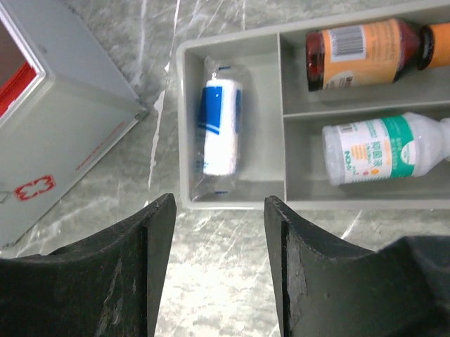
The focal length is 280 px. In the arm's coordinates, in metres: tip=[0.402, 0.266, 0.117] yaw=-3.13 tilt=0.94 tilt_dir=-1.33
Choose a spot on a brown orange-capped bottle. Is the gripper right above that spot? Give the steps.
Brown orange-capped bottle: pixel (434, 43)
Where the gripper would land: (262, 187)
Gap right in the image ≈ 0.124 m
Gap up in the image ≈ 0.102 m
Image right, in the arm's axes = (cos(yaw), sin(yaw)) = (cos(-3.13), sin(-3.13)) = (-1.000, -0.012)
Image up, in the arm's axes = (-sin(yaw), cos(yaw)) = (0.012, -1.000)
Move = gap right × image right + gap up × image up = 0.124 × (-1.000, -0.012) + 0.102 × (0.012, -1.000) = (-0.123, -0.103) m
Target = tip + move = (0.402, 0.266) + (-0.123, -0.103) = (0.279, 0.163) m
Length of the move = √((-0.123)² + (-0.103)²) = 0.160 m
Lined up (within 0.02 m)? 0.160 ≥ 0.02, so no
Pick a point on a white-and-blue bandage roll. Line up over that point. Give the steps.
White-and-blue bandage roll: pixel (219, 119)
Where the gripper would land: (262, 187)
Gap right in the image ≈ -0.029 m
Gap up in the image ≈ 0.058 m
Image right, in the arm's axes = (cos(yaw), sin(yaw)) = (cos(-3.13), sin(-3.13)) = (-1.000, -0.012)
Image up, in the arm's axes = (-sin(yaw), cos(yaw)) = (0.012, -1.000)
Move = gap right × image right + gap up × image up = -0.029 × (-1.000, -0.012) + 0.058 × (0.012, -1.000) = (0.030, -0.058) m
Target = tip + move = (0.402, 0.266) + (0.030, -0.058) = (0.432, 0.208) m
Length of the move = √(0.030² + (-0.058)²) = 0.065 m
Lined up before the move (within 0.02 m)? 0.065 ≥ 0.02, so no
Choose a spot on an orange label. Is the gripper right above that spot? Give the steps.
Orange label: pixel (363, 53)
Where the gripper would land: (262, 187)
Gap right in the image ≈ 0.078 m
Gap up in the image ≈ 0.096 m
Image right, in the arm's axes = (cos(yaw), sin(yaw)) = (cos(-3.13), sin(-3.13)) = (-1.000, -0.012)
Image up, in the arm's axes = (-sin(yaw), cos(yaw)) = (0.012, -1.000)
Move = gap right × image right + gap up × image up = 0.078 × (-1.000, -0.012) + 0.096 × (0.012, -1.000) = (-0.077, -0.097) m
Target = tip + move = (0.402, 0.266) + (-0.077, -0.097) = (0.325, 0.169) m
Length of the move = √((-0.077)² + (-0.097)²) = 0.124 m
Lined up (within 0.02 m)? 0.124 ≥ 0.02, so no
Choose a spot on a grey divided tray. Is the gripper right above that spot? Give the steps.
Grey divided tray: pixel (285, 116)
Where the gripper would land: (262, 187)
Gap right in the image ≈ 0.025 m
Gap up in the image ≈ 0.058 m
Image right, in the arm's axes = (cos(yaw), sin(yaw)) = (cos(-3.13), sin(-3.13)) = (-1.000, -0.012)
Image up, in the arm's axes = (-sin(yaw), cos(yaw)) = (0.012, -1.000)
Move = gap right × image right + gap up × image up = 0.025 × (-1.000, -0.012) + 0.058 × (0.012, -1.000) = (-0.024, -0.058) m
Target = tip + move = (0.402, 0.266) + (-0.024, -0.058) = (0.378, 0.208) m
Length of the move = √((-0.024)² + (-0.058)²) = 0.063 m
Lined up (within 0.02 m)? 0.063 ≥ 0.02, so no
